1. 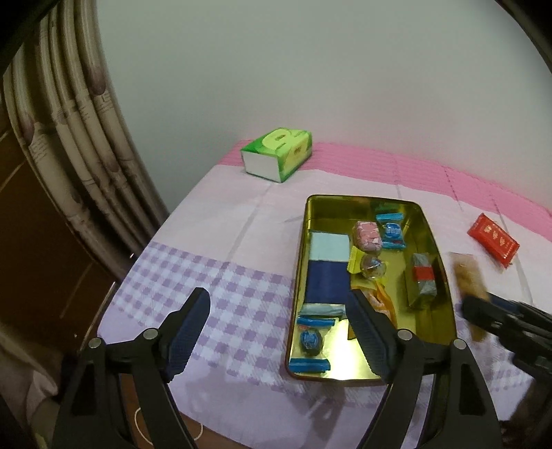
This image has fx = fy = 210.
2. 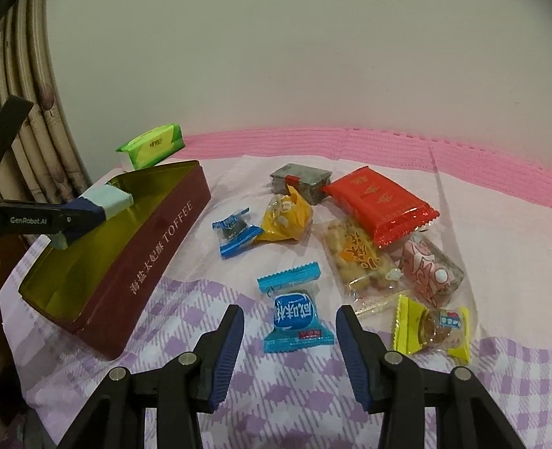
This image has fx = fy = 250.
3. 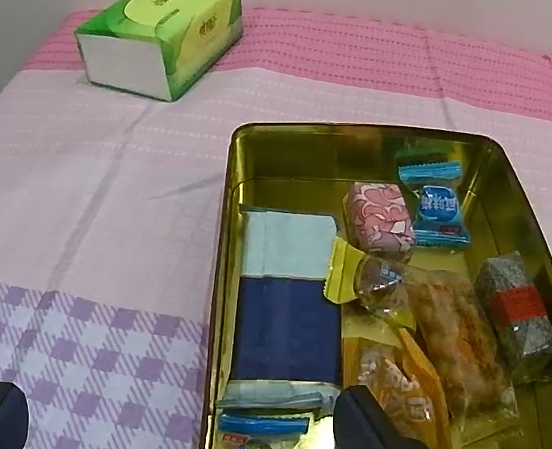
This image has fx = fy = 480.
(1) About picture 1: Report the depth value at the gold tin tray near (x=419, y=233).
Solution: 260 millimetres
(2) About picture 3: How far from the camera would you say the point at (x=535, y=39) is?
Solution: 472 millimetres
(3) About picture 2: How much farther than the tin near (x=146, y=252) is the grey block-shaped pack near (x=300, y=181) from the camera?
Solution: 63 millimetres
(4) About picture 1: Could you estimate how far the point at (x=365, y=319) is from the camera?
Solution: 87 millimetres
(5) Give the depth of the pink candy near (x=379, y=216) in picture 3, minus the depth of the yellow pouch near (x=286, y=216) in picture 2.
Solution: 68 millimetres
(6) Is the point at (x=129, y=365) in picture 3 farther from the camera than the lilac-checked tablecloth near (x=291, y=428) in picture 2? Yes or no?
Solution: Yes
